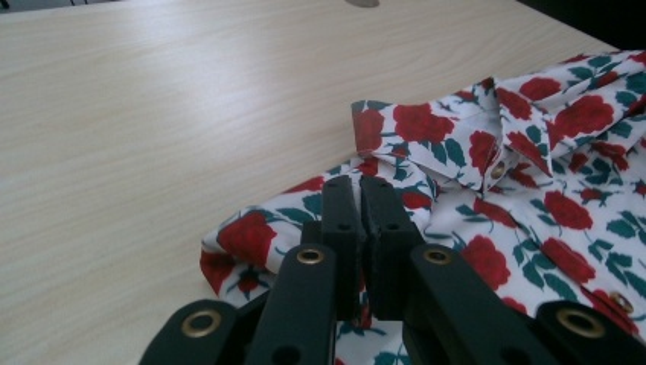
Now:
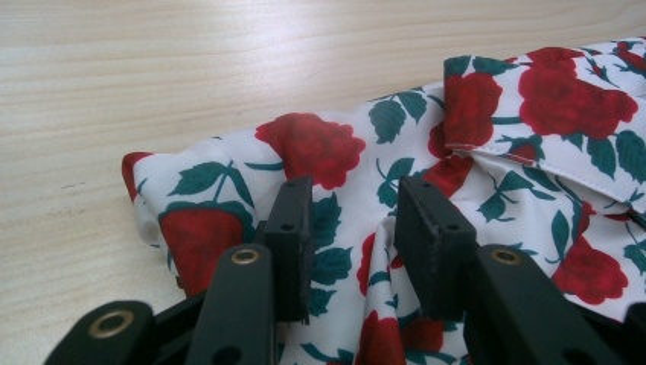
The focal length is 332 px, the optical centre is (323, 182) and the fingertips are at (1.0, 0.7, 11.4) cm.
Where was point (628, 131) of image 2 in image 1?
[451, 138]
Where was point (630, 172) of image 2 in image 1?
[454, 161]
